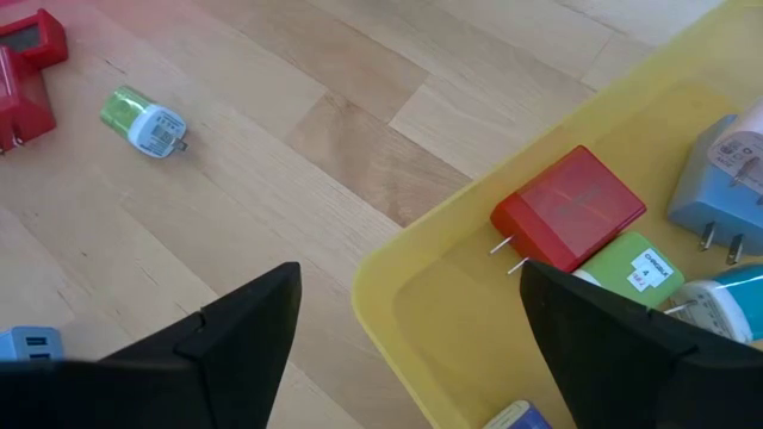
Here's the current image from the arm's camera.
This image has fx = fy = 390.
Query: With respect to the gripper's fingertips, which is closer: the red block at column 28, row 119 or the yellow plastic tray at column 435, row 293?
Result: The yellow plastic tray
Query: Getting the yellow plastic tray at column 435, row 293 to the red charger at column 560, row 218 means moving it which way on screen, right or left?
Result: Right
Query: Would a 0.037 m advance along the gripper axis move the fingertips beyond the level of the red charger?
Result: No
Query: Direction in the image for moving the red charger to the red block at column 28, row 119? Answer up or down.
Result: Up
